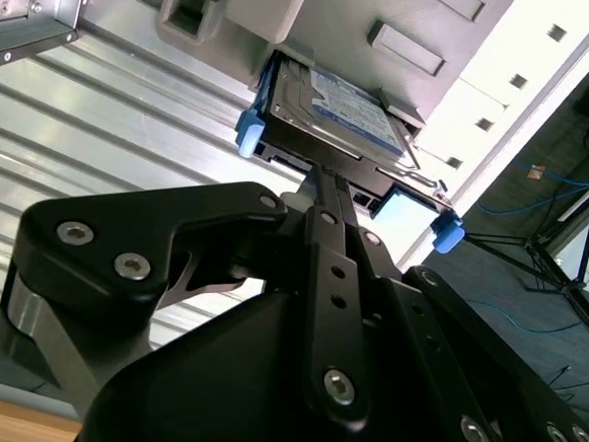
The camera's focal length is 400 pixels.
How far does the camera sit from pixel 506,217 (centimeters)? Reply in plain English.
The range from the camera to pixel 506,217 is 133.1 centimeters.

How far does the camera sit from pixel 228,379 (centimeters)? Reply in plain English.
The range from the camera to pixel 228,379 is 6.5 centimeters.

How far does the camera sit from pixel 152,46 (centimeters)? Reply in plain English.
The range from the camera to pixel 152,46 is 30.2 centimeters.

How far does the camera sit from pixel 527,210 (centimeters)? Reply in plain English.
The range from the camera to pixel 527,210 is 131.4 centimeters.

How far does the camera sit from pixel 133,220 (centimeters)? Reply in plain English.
The range from the camera to pixel 133,220 is 8.4 centimeters.

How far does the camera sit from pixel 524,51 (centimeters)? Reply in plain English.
The range from the camera to pixel 524,51 is 29.9 centimeters.

